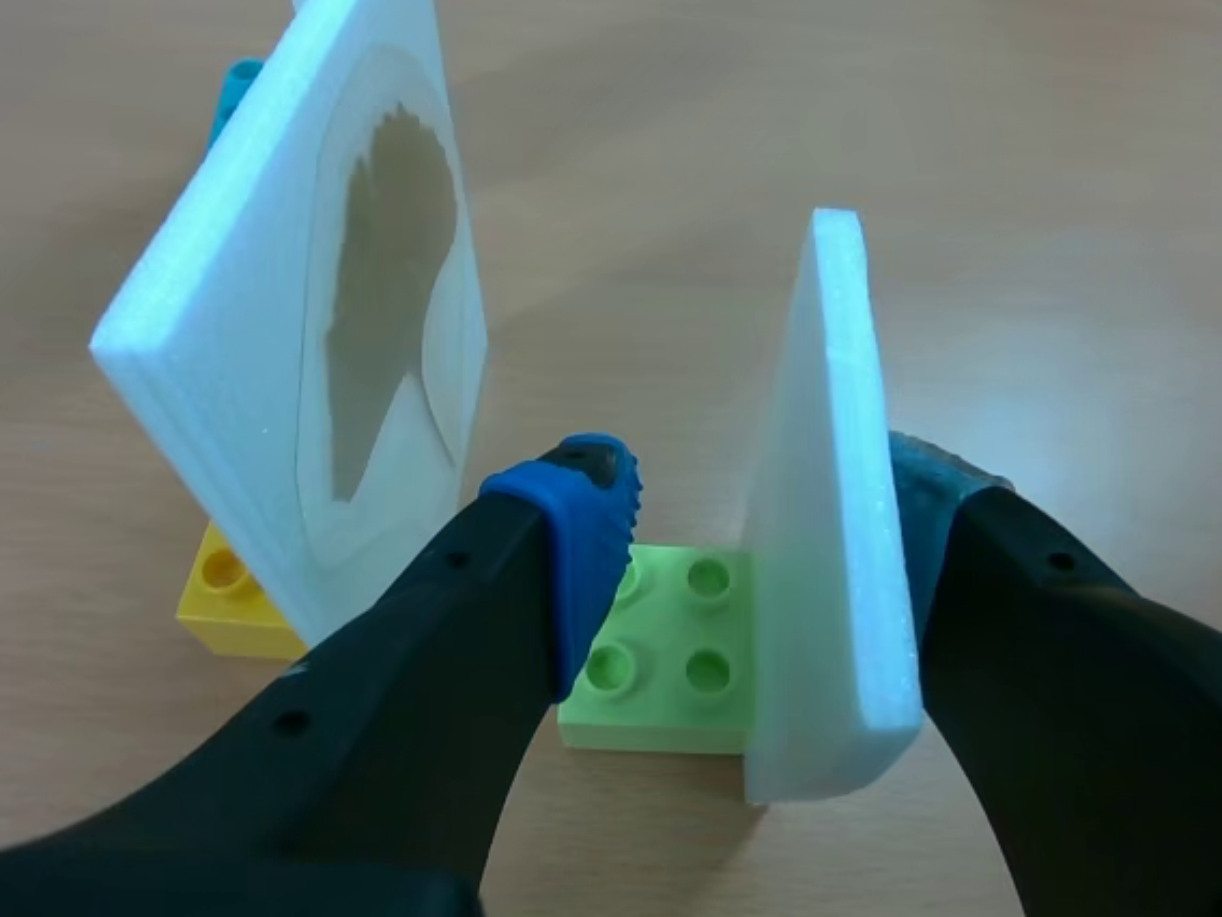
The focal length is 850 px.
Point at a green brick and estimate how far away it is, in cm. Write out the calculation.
Pixel: (668, 685)
Edge pixels: (653, 749), (664, 547)
Apparent size = √((664 - 653)² + (749 - 547)²) = 202 px
Actual size ≈ 3.4 cm
Depth = focal length · actual size / apparent size = 850 · 3.4 / 202 = 14.3 cm
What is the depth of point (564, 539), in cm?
11.4
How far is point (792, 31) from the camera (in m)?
0.267
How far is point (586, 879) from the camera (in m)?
0.137
